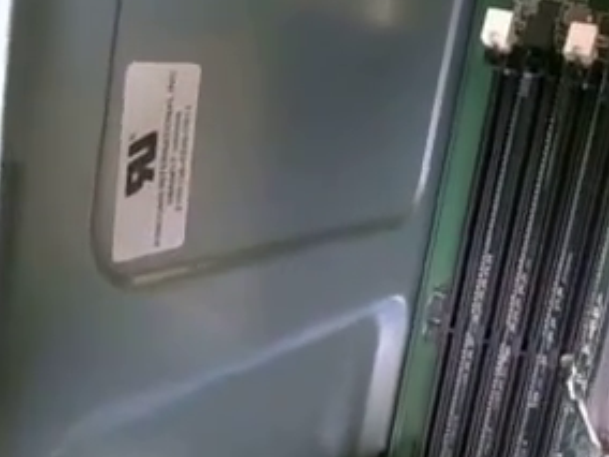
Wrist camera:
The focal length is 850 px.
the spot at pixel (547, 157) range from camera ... 209 millimetres
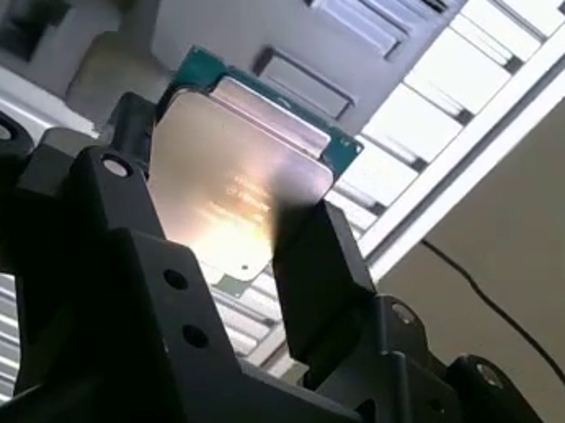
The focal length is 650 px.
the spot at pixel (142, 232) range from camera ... 94 millimetres
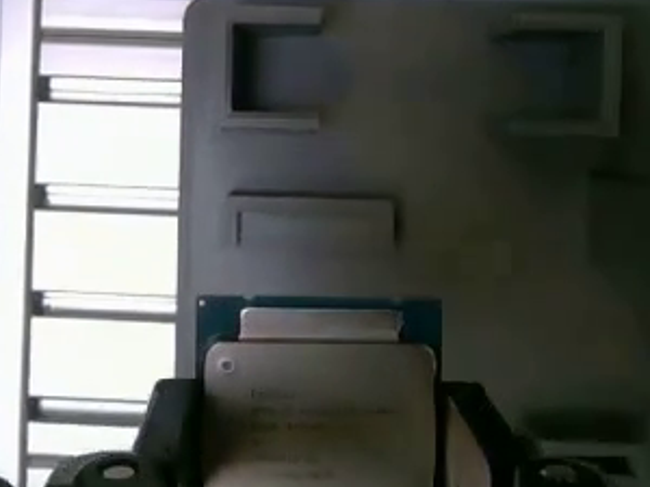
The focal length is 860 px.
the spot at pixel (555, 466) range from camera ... 123 millimetres
